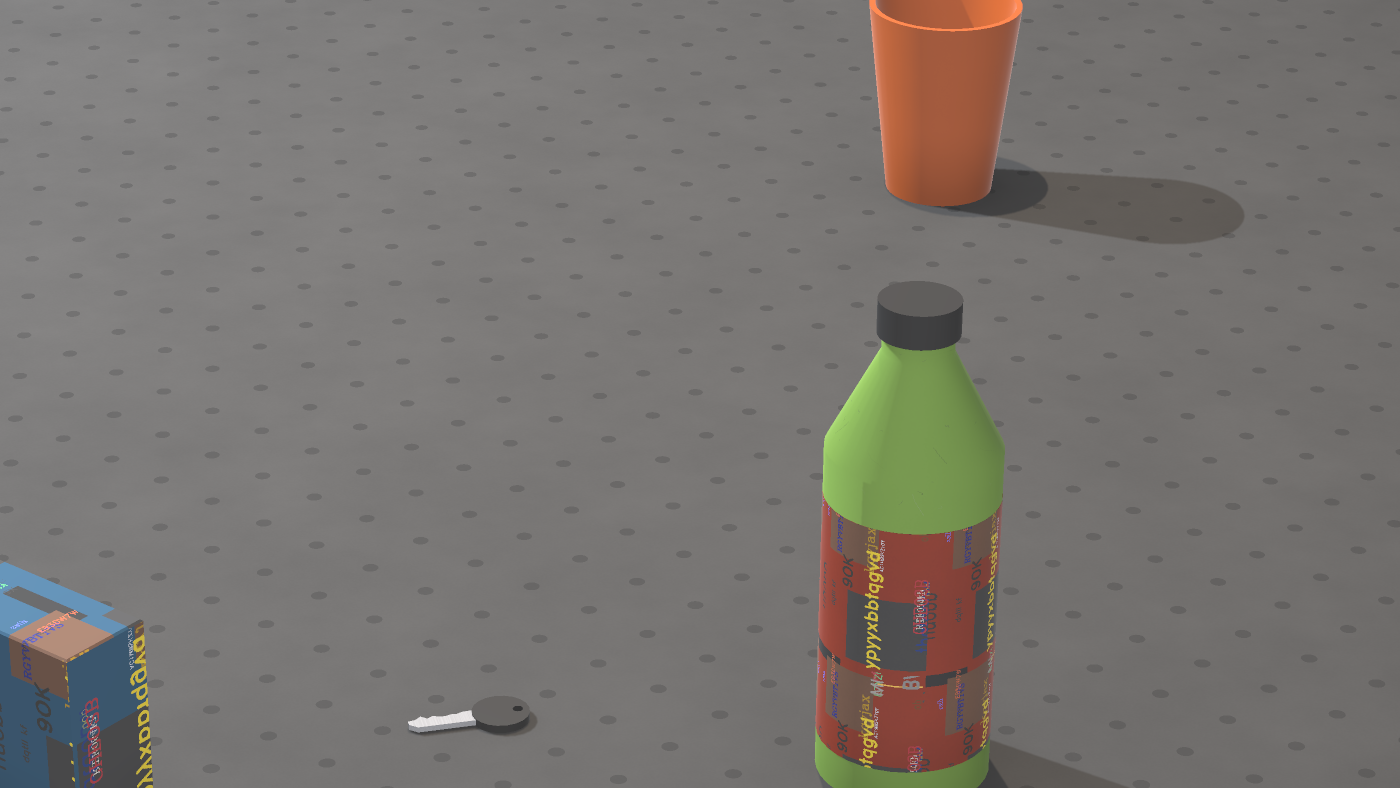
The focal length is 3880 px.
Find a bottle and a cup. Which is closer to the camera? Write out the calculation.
Bottle: pixel (909, 560), depth ≈ 136.4 cm
Cup: pixel (942, 93), depth ≈ 187.1 cm
Comparison: 136.4 < 187.1
Closer: bottle
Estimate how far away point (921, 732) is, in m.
1.396
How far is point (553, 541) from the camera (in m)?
1.589
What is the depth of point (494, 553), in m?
1.579
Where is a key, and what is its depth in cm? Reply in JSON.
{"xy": [481, 716], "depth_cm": 145.7}
